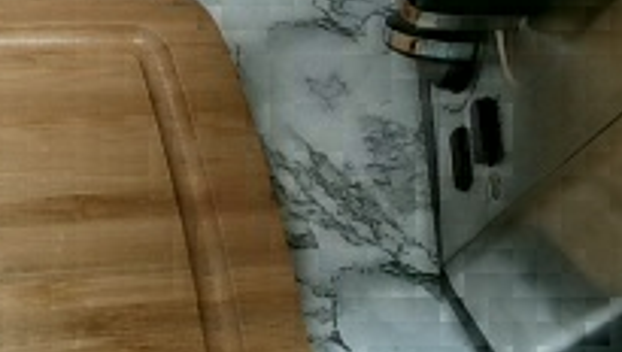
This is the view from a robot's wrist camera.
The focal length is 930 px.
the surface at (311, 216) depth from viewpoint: 27.0 cm
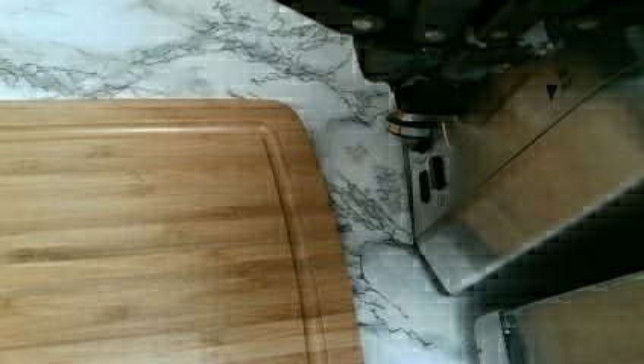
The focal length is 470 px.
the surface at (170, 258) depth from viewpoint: 22.3 cm
